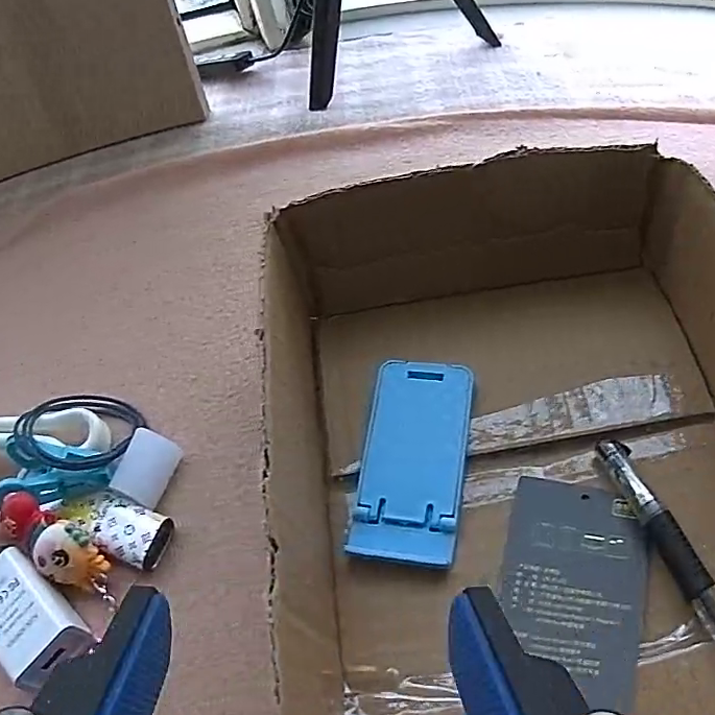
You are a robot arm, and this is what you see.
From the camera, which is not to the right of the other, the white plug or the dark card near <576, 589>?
the white plug

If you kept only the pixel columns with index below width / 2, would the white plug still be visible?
yes

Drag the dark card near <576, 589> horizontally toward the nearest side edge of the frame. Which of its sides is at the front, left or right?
right

